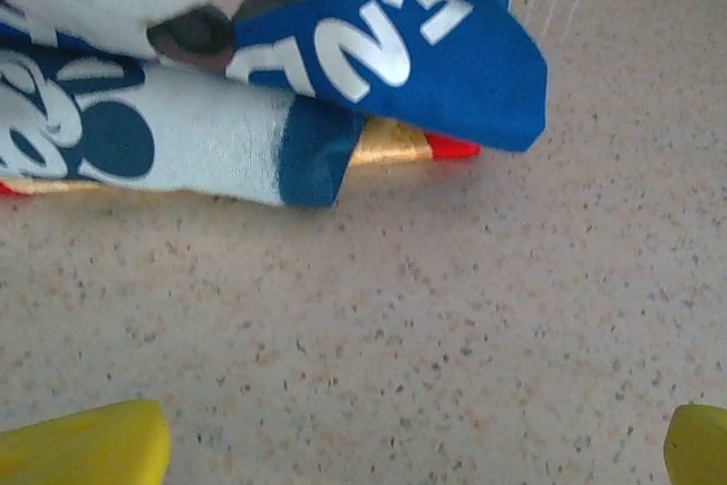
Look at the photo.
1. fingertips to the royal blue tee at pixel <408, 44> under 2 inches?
Nope
